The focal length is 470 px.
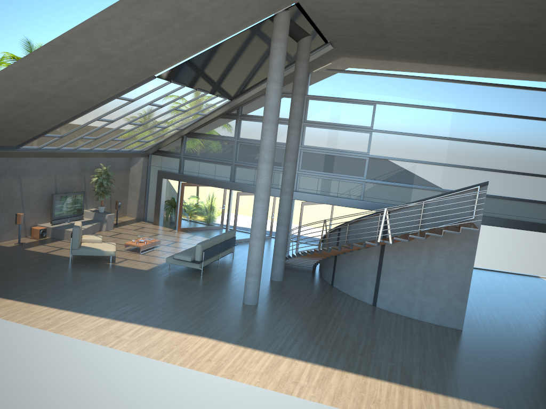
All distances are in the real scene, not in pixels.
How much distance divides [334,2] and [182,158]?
10.4 meters

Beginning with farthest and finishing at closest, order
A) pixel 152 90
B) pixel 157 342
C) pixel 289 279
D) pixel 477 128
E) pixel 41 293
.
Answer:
pixel 477 128, pixel 289 279, pixel 152 90, pixel 41 293, pixel 157 342

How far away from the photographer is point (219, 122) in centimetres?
1828

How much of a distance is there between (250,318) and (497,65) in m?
11.1

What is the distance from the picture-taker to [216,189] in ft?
65.2

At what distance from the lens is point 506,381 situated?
899 cm

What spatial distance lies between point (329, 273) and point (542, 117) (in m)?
8.90

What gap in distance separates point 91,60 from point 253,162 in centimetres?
889

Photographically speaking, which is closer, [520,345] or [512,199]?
[520,345]

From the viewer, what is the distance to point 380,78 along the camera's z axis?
643 inches

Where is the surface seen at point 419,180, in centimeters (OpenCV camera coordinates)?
(510, -85, 1647)

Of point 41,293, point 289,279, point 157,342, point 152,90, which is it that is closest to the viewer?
point 157,342

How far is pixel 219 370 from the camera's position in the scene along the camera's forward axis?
8.13m

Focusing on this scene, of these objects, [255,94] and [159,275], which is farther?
[255,94]

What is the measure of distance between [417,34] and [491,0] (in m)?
3.23

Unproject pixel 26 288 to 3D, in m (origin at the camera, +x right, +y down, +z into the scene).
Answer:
(-5.67, 1.95, 10.90)

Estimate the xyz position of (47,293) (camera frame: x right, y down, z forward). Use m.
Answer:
(-5.13, 2.03, 10.74)

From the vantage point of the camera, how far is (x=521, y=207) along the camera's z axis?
53.0ft

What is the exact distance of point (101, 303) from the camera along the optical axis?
10.5 meters

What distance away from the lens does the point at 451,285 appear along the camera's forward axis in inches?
449

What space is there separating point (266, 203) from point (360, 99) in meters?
7.20

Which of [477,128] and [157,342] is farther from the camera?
[477,128]

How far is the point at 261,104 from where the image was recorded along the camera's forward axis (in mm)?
17545
